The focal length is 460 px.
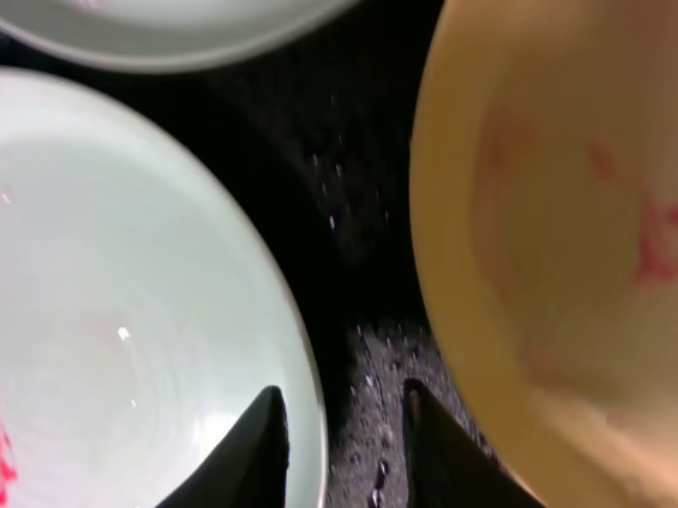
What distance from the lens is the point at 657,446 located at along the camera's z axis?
10.7cm

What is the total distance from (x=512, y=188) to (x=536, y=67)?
0.086 feet

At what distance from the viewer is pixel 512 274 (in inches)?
4.24

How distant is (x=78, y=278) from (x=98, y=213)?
0.065 feet

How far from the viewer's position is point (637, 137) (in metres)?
0.10

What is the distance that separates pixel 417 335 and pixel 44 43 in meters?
0.12

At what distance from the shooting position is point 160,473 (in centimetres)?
13.2

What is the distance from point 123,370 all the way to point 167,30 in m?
0.09

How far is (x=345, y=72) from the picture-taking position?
11.5cm

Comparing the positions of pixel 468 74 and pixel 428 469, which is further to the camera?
pixel 468 74

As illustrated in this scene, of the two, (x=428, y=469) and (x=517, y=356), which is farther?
(x=517, y=356)

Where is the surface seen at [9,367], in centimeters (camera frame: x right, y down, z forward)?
(-10.1, 3.5, 13.8)

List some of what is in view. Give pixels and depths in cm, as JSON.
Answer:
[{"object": "yellow plate", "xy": [617, 212], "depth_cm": 10.1}]

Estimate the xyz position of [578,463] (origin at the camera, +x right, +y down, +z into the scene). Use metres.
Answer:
(0.057, 0.050, 0.109)

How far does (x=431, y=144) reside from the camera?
0.10 metres

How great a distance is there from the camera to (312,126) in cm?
11.8

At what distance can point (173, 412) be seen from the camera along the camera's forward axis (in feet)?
0.41

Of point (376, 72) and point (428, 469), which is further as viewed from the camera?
point (376, 72)
